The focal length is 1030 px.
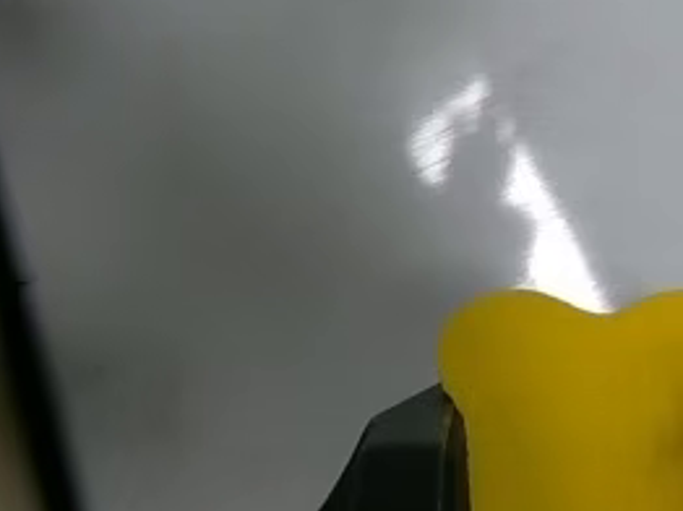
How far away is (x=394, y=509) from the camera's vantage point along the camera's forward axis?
7.2 centimetres

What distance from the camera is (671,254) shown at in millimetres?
135

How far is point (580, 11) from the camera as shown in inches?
5.74

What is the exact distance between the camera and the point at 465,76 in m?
0.145

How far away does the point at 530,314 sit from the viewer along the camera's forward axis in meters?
0.093

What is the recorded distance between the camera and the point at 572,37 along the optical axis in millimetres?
145

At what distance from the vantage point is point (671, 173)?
0.452 ft

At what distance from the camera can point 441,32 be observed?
14.7 cm

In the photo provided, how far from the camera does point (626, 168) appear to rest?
139 mm
